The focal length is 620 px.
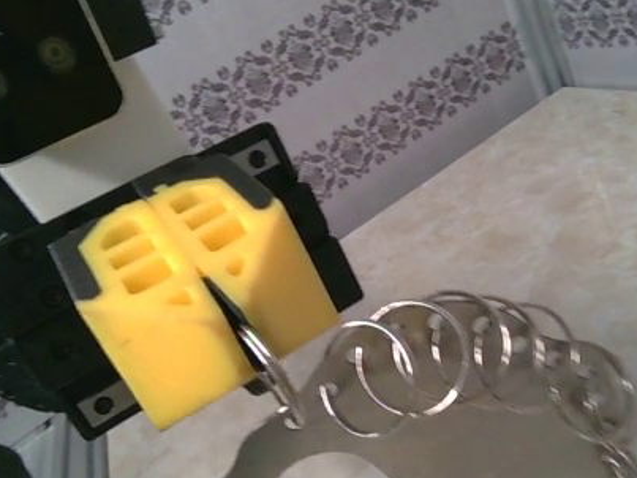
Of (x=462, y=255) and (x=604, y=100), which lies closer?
(x=462, y=255)

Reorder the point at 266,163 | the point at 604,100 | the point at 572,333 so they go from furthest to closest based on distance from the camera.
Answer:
the point at 604,100 > the point at 572,333 > the point at 266,163

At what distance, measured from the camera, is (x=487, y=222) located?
63.1 centimetres

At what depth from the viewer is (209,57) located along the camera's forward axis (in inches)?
28.72

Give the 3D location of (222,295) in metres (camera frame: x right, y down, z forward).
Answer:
(-0.019, 0.011, 0.125)

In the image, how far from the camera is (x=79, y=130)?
178 mm

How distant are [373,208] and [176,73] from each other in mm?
297

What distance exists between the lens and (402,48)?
800mm

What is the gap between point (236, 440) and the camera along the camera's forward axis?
535 mm

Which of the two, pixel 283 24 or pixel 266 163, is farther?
pixel 283 24

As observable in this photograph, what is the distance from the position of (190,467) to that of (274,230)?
0.457 meters

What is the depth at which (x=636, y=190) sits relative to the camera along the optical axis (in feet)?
1.790

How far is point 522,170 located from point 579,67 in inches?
9.26

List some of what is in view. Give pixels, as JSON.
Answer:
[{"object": "keyring", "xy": [489, 464]}]

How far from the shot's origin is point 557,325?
0.453m

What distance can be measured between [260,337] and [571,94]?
776 mm

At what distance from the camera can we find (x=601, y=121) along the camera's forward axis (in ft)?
2.267

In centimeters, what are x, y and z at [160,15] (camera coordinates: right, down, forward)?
(-16.8, -23.9, 70.4)
